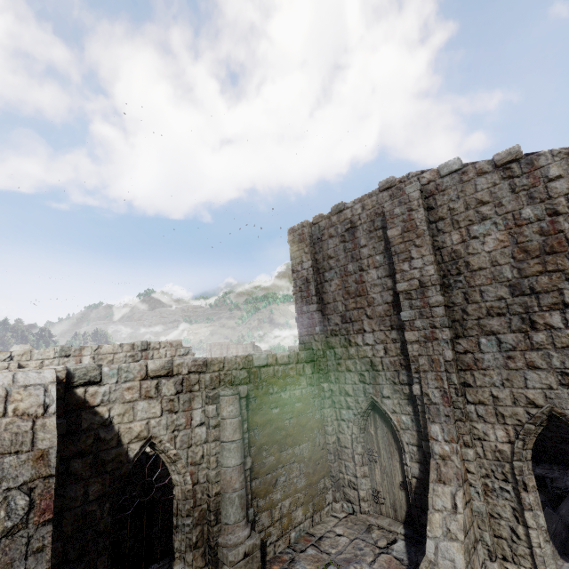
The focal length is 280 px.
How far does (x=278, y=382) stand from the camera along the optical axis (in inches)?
406

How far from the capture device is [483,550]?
747cm

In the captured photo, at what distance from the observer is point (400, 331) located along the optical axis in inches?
393

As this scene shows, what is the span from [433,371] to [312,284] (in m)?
5.83

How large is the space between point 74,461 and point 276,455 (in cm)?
584

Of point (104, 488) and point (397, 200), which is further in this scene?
point (397, 200)

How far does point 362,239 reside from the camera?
37.6 ft

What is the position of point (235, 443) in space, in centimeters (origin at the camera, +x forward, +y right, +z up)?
(805, -140, -449)

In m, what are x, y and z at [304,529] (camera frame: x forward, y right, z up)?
(9.71, 0.68, -8.36)

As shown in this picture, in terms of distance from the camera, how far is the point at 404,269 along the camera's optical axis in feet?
31.8

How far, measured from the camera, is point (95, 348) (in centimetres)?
1008

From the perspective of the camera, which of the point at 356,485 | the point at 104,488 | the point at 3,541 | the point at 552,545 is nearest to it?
the point at 3,541

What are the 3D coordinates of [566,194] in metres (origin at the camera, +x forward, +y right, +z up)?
(7.30, 7.24, 2.32)

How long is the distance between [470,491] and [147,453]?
10607 millimetres

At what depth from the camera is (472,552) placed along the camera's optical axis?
276 inches

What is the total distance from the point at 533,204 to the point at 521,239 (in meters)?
0.99

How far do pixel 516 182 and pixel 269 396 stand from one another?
9976 millimetres

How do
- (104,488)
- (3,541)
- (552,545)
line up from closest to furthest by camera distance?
(3,541), (104,488), (552,545)

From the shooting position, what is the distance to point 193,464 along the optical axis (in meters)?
7.66

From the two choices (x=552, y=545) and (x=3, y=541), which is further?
(x=552, y=545)

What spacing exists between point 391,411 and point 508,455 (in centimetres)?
325

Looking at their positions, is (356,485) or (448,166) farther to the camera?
(356,485)

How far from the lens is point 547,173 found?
300 inches
